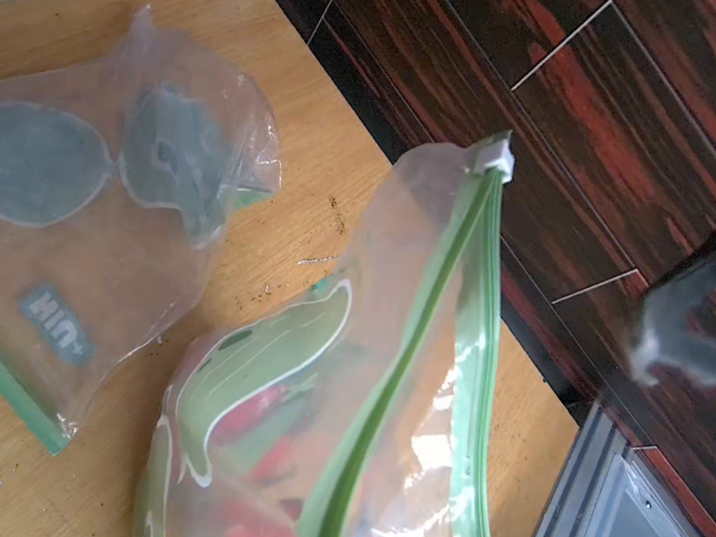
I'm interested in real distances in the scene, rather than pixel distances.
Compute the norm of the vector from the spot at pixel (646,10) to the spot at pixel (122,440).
Roughly 0.542 m in a straight line.
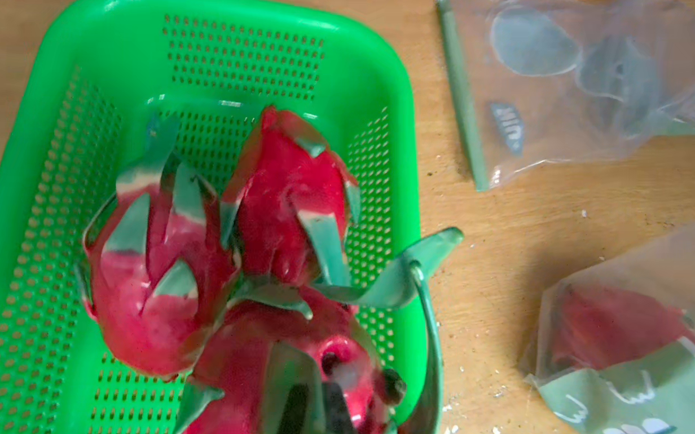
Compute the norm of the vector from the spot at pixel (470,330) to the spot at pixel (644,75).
Roughly 0.328 m in a straight line.
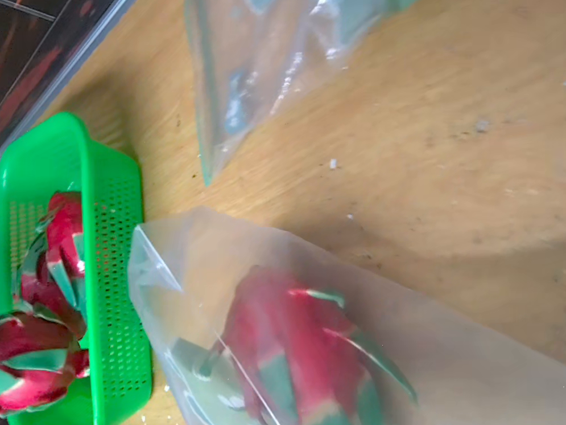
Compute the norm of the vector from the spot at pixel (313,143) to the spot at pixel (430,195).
Roughly 0.108 m in a straight line.
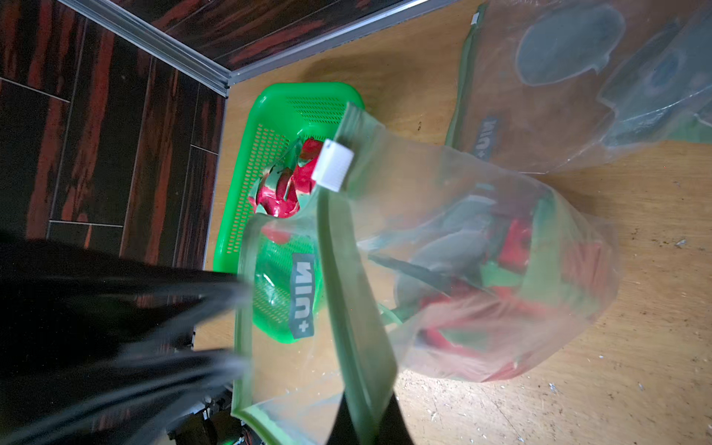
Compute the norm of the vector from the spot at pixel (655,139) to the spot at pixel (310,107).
Roughly 0.445 m in a straight line.
